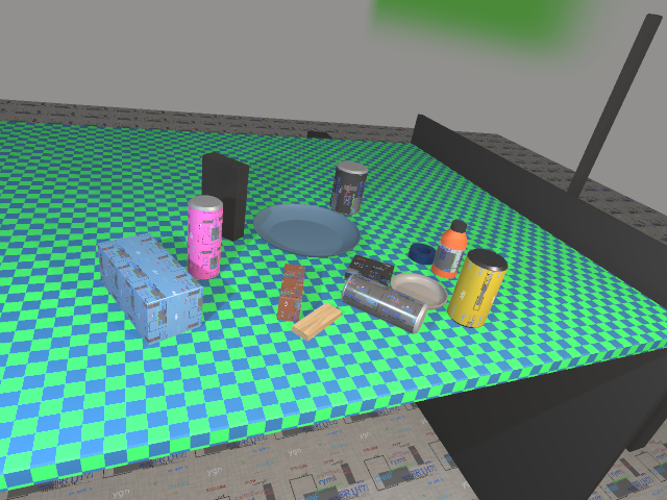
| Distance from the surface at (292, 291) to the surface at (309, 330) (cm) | 6.7 centimetres |
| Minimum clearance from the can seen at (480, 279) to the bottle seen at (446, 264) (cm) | 8.9 centimetres |
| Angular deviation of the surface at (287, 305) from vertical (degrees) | 0° |
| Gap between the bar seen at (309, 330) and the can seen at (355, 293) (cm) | 2.1 centimetres |
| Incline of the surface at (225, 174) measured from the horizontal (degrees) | 90° |
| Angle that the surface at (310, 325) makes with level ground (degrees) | 1° |
